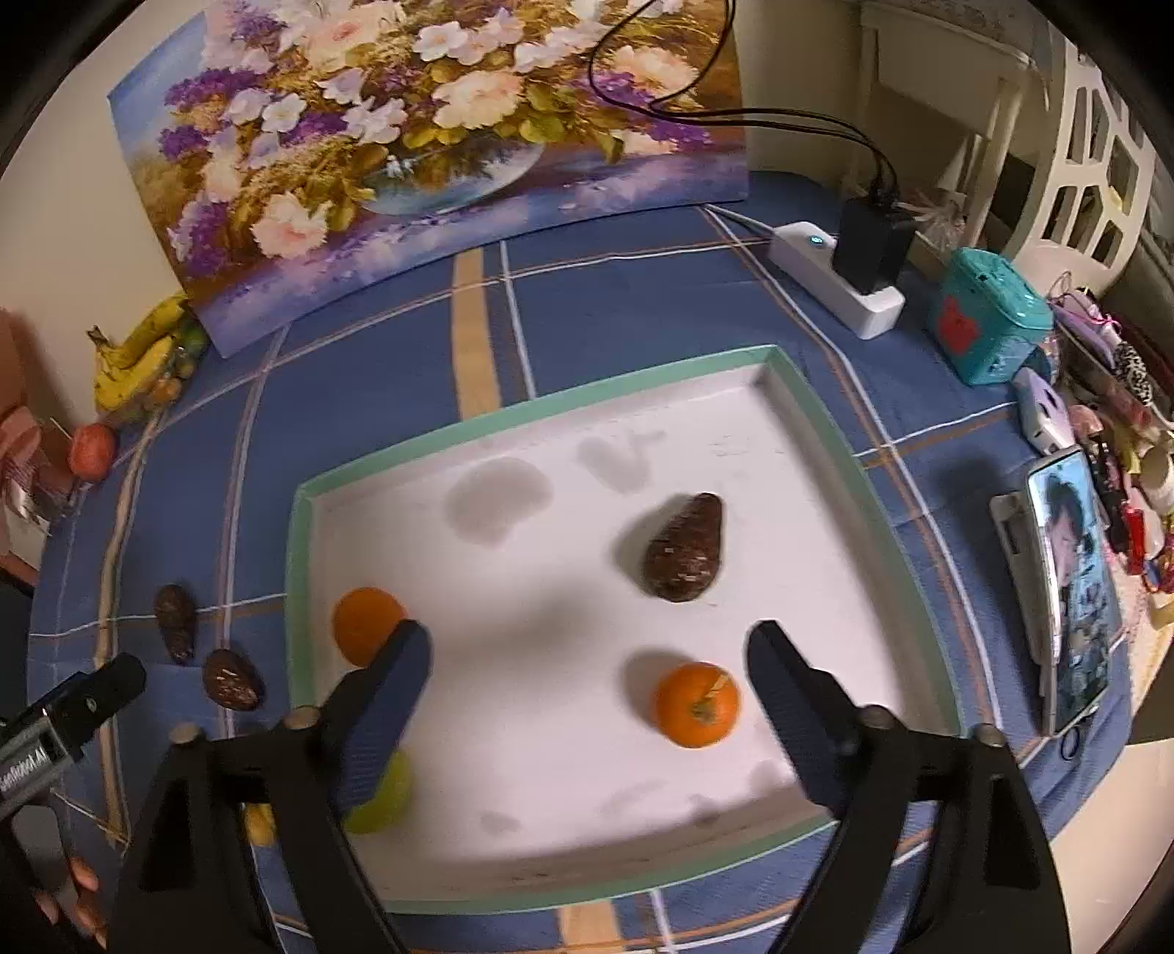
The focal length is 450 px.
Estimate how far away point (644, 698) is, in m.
0.184
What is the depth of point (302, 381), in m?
0.308
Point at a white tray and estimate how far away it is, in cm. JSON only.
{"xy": [511, 525], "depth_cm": 22.9}
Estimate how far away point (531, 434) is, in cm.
24.5
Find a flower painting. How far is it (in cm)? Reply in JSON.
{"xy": [295, 166], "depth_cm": 24.9}
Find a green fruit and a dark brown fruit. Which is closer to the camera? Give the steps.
Green fruit: at (389, 803), depth ≈ 14.9 cm
Dark brown fruit: at (682, 558), depth ≈ 18.1 cm
Depths: 14.9 < 18.1
Answer: green fruit
